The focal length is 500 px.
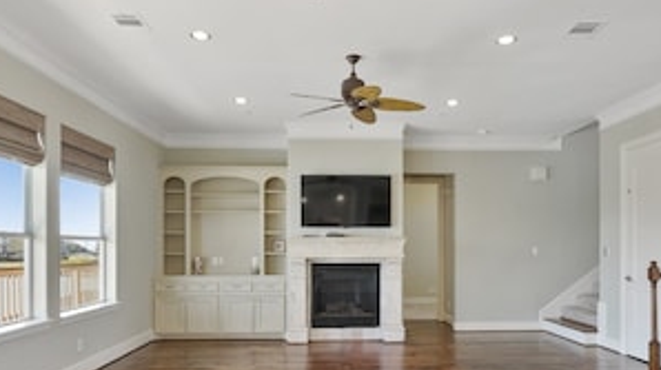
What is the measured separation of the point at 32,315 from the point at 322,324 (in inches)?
130

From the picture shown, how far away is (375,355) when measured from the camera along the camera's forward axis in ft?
17.5

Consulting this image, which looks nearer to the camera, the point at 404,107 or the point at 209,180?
the point at 404,107

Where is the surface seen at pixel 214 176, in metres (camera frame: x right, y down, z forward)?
(-1.52, -0.06, 6.86)

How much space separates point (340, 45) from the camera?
395 centimetres

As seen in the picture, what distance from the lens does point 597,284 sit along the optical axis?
21.8 ft

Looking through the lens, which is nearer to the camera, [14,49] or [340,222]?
[14,49]

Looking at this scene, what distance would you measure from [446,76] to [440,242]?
410cm

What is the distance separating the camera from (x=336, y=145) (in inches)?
255

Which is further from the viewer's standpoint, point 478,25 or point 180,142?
point 180,142

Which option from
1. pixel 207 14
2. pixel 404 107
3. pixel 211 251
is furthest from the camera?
pixel 211 251

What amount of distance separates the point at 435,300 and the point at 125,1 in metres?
6.47

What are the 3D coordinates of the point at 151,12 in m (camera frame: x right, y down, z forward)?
(-1.14, -1.08, 3.50)

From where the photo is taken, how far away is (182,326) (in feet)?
21.1

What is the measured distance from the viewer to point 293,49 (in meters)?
4.06

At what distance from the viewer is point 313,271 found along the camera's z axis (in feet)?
21.0

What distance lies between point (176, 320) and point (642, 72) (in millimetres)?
5882

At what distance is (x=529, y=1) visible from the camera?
3.19 meters

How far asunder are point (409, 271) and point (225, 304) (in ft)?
11.0

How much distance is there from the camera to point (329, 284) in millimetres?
6395

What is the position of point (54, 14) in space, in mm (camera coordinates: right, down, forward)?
(-1790, -1078, 3583)

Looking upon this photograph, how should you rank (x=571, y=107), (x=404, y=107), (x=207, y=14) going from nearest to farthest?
(x=207, y=14) → (x=404, y=107) → (x=571, y=107)

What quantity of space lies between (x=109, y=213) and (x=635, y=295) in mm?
5771
